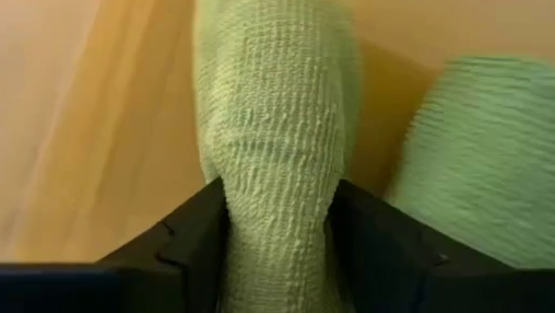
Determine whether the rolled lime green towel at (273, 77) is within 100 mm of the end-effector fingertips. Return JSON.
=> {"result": true}
